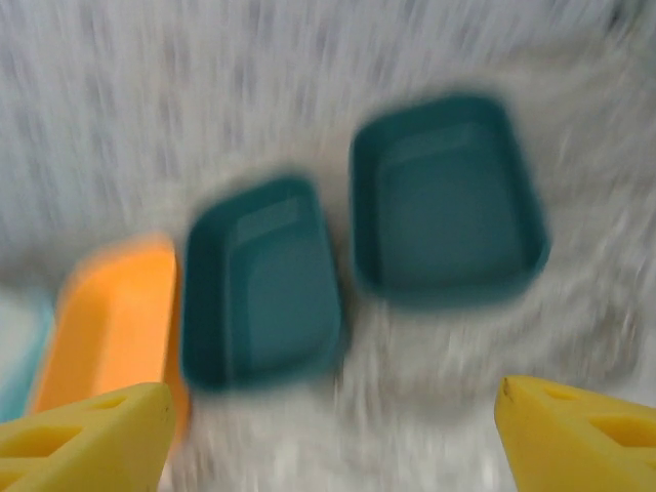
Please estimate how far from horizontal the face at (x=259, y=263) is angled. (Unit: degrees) 1°
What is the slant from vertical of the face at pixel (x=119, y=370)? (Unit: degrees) 90°
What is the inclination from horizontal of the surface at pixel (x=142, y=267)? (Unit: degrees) 80°
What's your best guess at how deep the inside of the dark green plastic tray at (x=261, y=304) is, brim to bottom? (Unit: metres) 0.06 m
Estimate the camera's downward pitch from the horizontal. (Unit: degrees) 52°
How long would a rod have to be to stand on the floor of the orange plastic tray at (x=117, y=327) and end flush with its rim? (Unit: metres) 0.06 m
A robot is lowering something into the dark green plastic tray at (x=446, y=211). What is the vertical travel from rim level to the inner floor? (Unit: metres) 0.06 m
